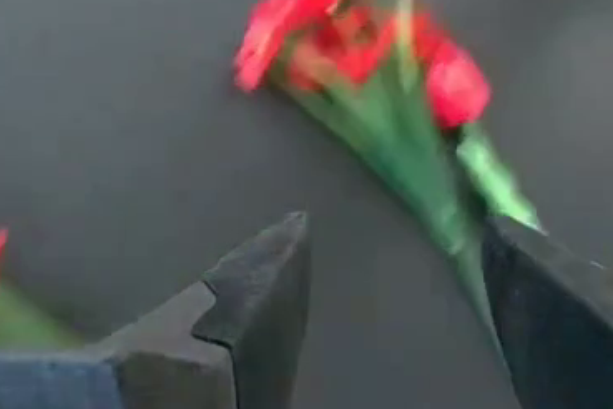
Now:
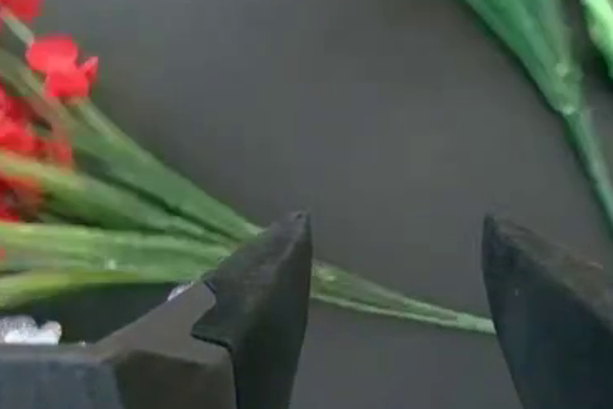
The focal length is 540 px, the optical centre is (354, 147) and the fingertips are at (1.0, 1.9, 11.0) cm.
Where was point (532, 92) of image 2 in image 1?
[422, 232]
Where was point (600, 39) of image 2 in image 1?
[478, 180]
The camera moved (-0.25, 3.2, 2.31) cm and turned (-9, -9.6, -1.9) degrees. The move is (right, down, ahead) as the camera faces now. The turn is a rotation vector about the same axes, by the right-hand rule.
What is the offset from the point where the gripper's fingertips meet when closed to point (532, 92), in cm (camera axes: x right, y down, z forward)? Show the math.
Same point in image 1: (422, 232)
Lens distortion: small
Without the rotation = (422, 232) rotated by (9, 9.6, 1.9) degrees = (514, 152)
Parallax in y = 152 − 92 = 60 px
Pixels from centre = 152 − 147 = 5 px
Depth = (focal length × move down − pixels from centre × move ahead) / parallax = (540 × 3.2 − 5 × 2.31) / 60 = (1728 − 11.55) / 60 = 1716.45 / 60 = 28.6 cm
Right of the camera = (x − centre x) × depth / focal length = (532 − 354) × 28.6 / 540 = 9.4 cm
Down from the camera = (y − centre y) × depth / focal length = (92 − 147) × 28.6 / 540 = -2.9 cm
Offset = (right, down, depth) − fingertips = (9.4, -2.9, 28.6) − (1.0, 1.9, 11.0) = (8.4, -4.8, 17.6) cm
Would closing now pinch that exact spot? no
